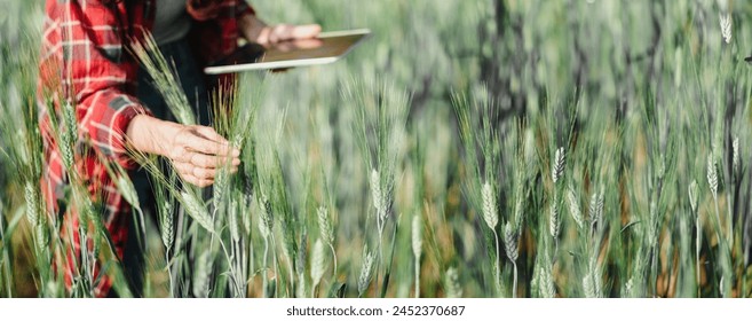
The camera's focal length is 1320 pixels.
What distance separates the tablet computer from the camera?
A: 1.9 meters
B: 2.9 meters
A
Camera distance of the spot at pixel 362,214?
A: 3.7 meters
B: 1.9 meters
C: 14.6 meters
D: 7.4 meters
B
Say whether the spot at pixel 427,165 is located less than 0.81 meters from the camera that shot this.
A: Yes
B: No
B
